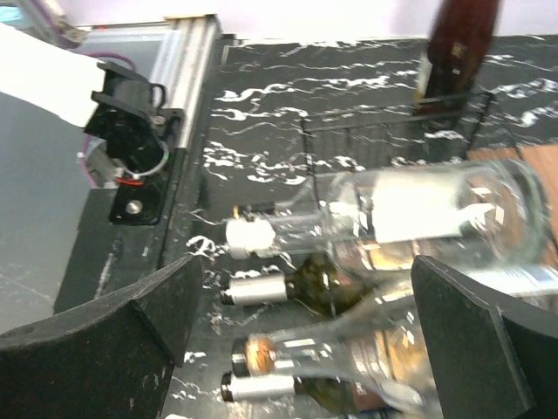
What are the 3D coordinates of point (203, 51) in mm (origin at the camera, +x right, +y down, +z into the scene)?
(-130, -275, 675)

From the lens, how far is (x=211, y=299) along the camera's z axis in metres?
0.46

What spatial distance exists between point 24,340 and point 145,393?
0.04 metres

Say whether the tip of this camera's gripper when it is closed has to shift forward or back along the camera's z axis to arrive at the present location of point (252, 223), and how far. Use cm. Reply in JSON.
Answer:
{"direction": "forward", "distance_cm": 15.9}

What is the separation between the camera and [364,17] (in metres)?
0.64

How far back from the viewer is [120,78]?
45.5 centimetres

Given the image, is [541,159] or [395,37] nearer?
[541,159]

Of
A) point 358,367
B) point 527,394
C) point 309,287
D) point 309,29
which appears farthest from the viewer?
point 309,29

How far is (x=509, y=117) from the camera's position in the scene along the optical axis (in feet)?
1.70

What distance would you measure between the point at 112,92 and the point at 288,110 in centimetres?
24.4

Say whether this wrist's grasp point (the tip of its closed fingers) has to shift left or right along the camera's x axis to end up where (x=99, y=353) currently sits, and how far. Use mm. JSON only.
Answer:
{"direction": "left", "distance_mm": 48}

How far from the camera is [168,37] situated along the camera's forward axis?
70.1 cm

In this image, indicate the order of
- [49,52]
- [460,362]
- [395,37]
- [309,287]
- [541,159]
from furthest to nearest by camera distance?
[395,37] > [541,159] > [49,52] > [309,287] > [460,362]

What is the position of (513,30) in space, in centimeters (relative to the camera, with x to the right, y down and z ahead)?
(39.1, -29.9, 59.7)

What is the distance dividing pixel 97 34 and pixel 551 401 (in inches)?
33.62

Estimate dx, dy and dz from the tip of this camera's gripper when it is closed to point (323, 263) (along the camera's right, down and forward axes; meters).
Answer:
(0.035, 0.035, 0.238)

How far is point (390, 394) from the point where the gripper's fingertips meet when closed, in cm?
16.4

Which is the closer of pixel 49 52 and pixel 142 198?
pixel 49 52

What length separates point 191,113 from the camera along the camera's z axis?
610 mm

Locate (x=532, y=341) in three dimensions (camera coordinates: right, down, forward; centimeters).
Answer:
(4.7, 2.4, 6.5)

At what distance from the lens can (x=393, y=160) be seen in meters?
0.51

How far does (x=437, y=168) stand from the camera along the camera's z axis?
0.29 m

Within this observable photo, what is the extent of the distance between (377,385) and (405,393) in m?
0.02

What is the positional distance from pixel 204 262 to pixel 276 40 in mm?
409

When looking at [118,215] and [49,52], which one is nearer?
[49,52]

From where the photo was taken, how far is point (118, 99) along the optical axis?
44.1 centimetres

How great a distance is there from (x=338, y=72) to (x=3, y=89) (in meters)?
0.43
